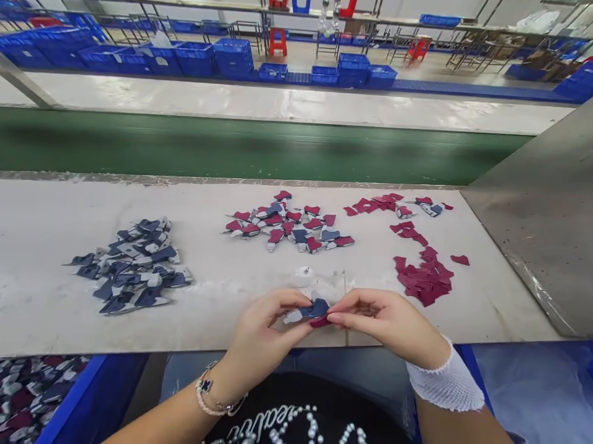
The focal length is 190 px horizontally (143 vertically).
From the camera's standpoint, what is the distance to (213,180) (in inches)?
19.43

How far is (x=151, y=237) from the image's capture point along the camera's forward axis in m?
0.375

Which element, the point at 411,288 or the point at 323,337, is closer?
the point at 323,337

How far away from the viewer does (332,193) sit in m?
0.467

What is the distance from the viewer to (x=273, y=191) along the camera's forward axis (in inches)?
18.31

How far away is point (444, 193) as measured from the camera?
47.2 centimetres

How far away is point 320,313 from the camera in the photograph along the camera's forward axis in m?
0.248

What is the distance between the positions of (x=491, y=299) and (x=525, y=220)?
0.675ft

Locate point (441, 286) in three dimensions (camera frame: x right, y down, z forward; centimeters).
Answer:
(26.0, 15.3, 33.2)

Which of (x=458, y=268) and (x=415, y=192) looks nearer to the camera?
(x=458, y=268)

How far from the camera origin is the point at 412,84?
290.1 centimetres

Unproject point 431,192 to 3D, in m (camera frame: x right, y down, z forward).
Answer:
(0.350, -0.102, 0.472)

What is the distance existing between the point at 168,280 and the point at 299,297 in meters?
0.235

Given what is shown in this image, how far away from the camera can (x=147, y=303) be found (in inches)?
12.59

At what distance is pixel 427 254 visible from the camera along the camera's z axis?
0.371 m

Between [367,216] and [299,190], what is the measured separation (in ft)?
0.597

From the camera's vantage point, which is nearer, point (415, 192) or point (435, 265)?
point (435, 265)

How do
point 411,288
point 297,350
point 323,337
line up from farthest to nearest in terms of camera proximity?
point 297,350, point 411,288, point 323,337

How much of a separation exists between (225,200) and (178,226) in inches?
4.57

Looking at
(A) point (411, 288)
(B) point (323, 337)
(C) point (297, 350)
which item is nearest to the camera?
(B) point (323, 337)

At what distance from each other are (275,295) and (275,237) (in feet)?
0.538

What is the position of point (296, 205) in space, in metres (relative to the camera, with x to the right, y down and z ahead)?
(0.002, -0.052, 0.440)

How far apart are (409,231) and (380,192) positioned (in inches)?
5.81
